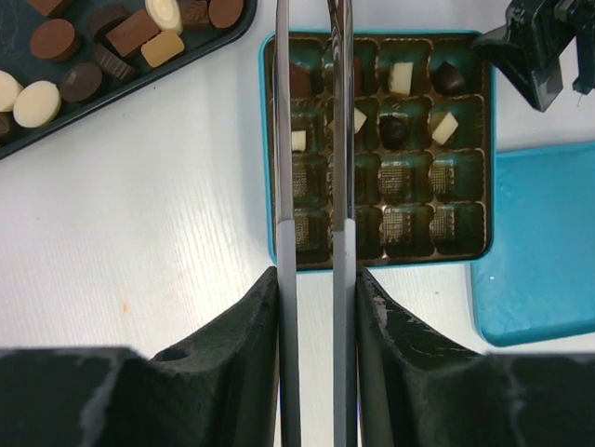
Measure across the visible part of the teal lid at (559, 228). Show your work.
Actual span ≈ 18.8 cm
Edges: (556, 146), (563, 336)
Span in the image = sqrt((563 - 556)^2 + (336 - 146)^2) = 190 px
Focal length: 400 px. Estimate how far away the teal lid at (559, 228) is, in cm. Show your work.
Depth = focal length * actual span / span in the image = 400 * 18.8 / 190 = 39.6 cm
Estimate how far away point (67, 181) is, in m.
0.333
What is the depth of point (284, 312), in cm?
11.8
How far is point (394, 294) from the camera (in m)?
0.376
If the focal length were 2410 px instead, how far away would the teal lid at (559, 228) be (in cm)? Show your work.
Depth = focal length * actual span / span in the image = 2410 * 18.8 / 190 = 238.5 cm
